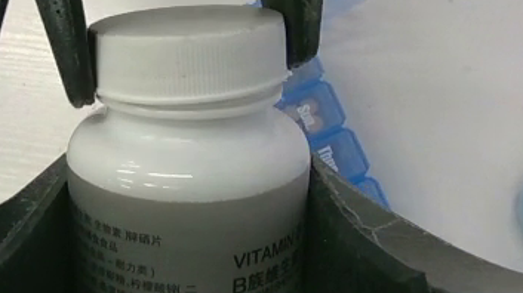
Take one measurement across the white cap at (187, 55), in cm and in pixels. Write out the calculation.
True span: about 3.4 cm
Opposite edges: (95, 61), (285, 49)
Apparent span = sqrt((285 - 95)^2 + (61 - 49)^2) = 190 px
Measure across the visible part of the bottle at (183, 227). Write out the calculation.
True span: about 4.4 cm
Opposite edges: (73, 227), (302, 227)
Apparent span = 302 - 73 = 229 px
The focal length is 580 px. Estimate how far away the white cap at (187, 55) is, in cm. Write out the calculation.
Distance from the camera = focal length * true span / apparent span = 580 * 3.4 / 190 = 10.4 cm
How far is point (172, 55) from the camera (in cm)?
9.6
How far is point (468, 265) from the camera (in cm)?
7.7
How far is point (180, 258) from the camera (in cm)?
10.0
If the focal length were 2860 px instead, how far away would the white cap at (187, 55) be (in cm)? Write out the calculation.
Distance from the camera = focal length * true span / apparent span = 2860 * 3.4 / 190 = 51.2 cm
